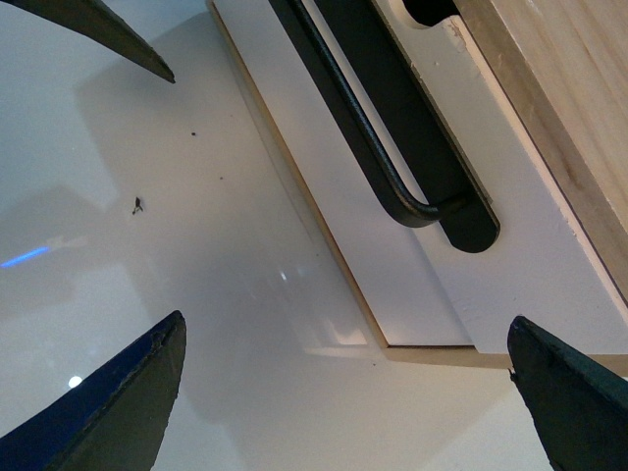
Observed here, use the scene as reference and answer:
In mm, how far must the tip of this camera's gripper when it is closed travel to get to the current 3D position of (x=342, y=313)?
224

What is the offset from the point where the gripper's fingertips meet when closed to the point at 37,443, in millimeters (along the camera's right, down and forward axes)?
(-51, 9, -40)

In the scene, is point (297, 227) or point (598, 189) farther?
point (297, 227)

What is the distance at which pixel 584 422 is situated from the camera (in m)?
0.077

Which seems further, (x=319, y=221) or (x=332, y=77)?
(x=319, y=221)

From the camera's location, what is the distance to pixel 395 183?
0.156 metres

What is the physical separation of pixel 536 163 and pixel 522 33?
0.152 ft

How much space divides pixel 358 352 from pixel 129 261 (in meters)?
0.189

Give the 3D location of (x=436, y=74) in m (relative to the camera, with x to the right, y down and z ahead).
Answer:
(0.050, -0.068, 0.159)

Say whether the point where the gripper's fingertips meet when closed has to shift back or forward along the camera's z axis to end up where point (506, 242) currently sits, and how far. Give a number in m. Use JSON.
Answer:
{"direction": "forward", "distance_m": 0.061}

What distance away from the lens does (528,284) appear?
16.0 cm

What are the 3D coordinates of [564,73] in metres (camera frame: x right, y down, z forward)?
(0.091, -0.061, 0.140)

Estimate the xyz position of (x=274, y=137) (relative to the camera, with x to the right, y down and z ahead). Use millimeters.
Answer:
(-35, -88, 338)

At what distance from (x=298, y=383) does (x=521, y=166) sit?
223 mm

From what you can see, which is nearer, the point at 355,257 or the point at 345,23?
the point at 345,23

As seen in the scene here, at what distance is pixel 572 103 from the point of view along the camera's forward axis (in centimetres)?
13.7

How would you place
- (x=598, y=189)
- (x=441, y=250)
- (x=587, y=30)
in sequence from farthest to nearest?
(x=441, y=250), (x=587, y=30), (x=598, y=189)

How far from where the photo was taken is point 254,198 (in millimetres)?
320

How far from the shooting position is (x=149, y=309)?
0.904 feet

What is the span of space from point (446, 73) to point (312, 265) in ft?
0.644

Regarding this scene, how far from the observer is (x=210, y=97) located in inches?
12.97

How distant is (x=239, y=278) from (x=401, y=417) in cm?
17.4

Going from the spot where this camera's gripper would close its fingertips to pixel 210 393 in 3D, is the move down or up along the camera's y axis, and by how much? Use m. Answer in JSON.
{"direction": "down", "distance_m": 0.087}

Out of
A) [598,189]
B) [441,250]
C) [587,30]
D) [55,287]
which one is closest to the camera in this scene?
[598,189]

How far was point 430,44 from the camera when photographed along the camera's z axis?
156 millimetres

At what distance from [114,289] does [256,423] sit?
0.139m

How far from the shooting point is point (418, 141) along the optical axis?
0.169 metres
